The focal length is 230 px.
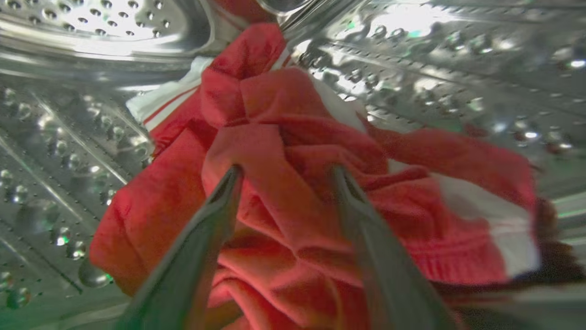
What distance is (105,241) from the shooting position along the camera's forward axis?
5.87 inches

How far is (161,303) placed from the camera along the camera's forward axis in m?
0.055

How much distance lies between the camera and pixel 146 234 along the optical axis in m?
0.156

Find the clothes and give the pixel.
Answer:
(284, 136)
